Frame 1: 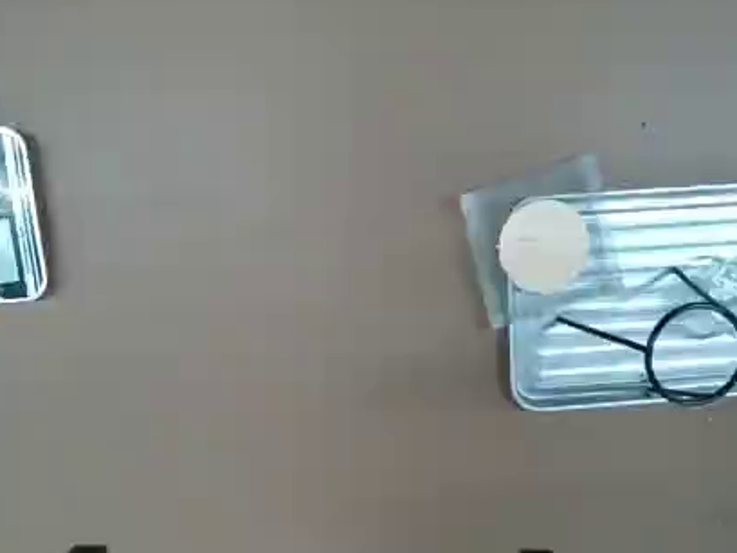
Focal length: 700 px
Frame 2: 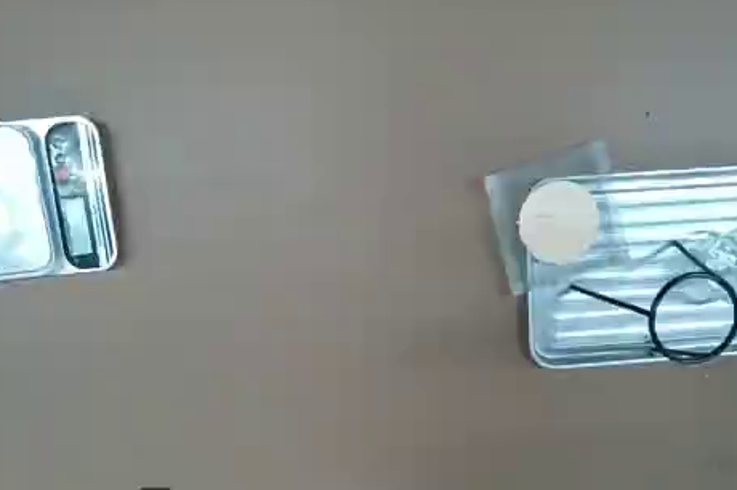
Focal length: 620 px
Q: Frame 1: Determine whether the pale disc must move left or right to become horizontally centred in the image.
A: Left.
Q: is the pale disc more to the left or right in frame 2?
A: Right.
